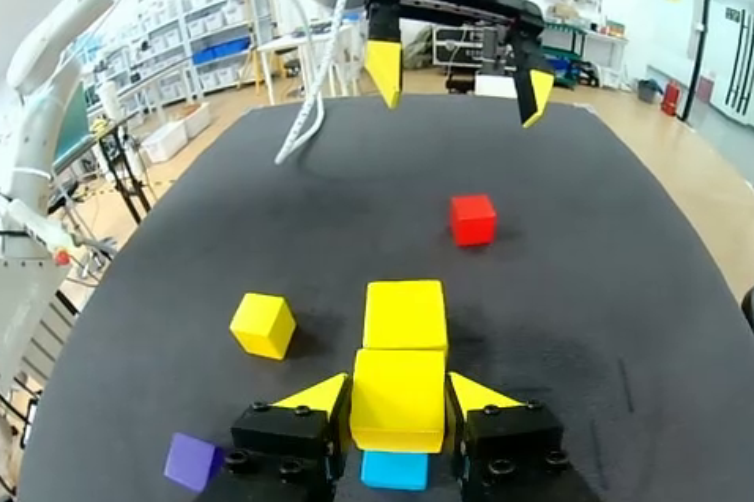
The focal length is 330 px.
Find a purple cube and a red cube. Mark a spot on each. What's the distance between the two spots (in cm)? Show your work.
Purple cube: at (194, 458), depth ≈ 12.3 cm
Red cube: at (474, 220), depth ≈ 26.0 cm
Offset in the image plane ≈ 21.1 cm
Depth offset = 26.0 - 12.3 = 13.7 cm
Total distance = √(offset in the image plane² + depth offset²) = √(21.1² + 13.7²) = 25.2 cm
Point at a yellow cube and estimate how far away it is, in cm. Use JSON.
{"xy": [264, 324], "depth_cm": 18.8}
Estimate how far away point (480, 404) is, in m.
0.082
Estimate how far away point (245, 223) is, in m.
0.307
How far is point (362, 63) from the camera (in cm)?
319.4
